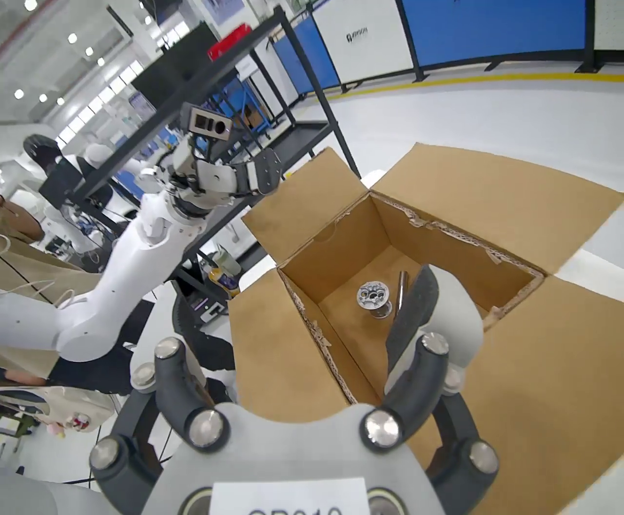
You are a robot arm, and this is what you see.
Q1. Which is the more faraway one, the spot at 533,420 or the spot at 491,401?
A: the spot at 533,420
B: the spot at 491,401
A1. B

Q2. So which is further, the spot at 422,121 or the spot at 490,320?
A: the spot at 490,320
B: the spot at 422,121
A2. B

Q3. quick check: the spot at 496,490 or the spot at 142,437 closer to cam?
A: the spot at 496,490
B: the spot at 142,437
A3. B

